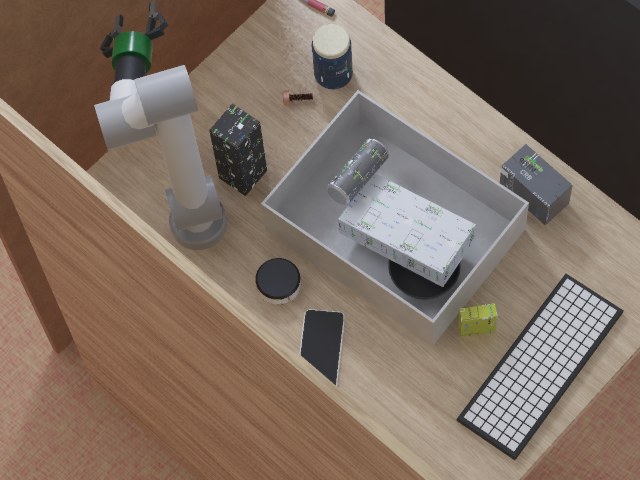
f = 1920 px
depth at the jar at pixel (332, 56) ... 12.1ft.
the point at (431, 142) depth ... 11.9ft.
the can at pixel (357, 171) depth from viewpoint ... 11.8ft.
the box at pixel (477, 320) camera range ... 11.6ft.
